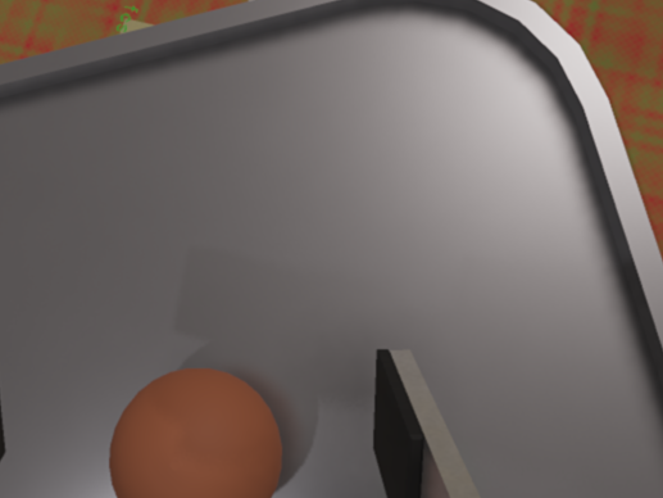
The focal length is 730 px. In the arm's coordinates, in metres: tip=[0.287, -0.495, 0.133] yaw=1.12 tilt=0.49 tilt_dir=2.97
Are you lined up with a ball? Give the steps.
Ball: at (195, 449)
Where the gripper would land: (224, 395)
Error right in the picture ≈ -0.005 m
Error up in the picture ≈ -0.011 m
Picture right, in the arm's axes = (cos(yaw), sin(yaw)) = (cos(1.12), sin(1.12)) = (0.436, 0.900)
Picture up, in the arm's axes = (-sin(yaw), cos(yaw)) = (-0.900, 0.436)
Move = error right × picture right + error up × picture up = -0.005 × (0.436, 0.900) + (-0.011) × (-0.900, 0.436) = (0.008, -0.009) m
Target = tip + move = (0.287, -0.495) + (0.008, -0.009) = (0.295, -0.504) m
Distance to move = √(0.008² + (-0.009)²) = 0.012 m
Lined up (within 0.02 m)? 0.012 < 0.02, so yes
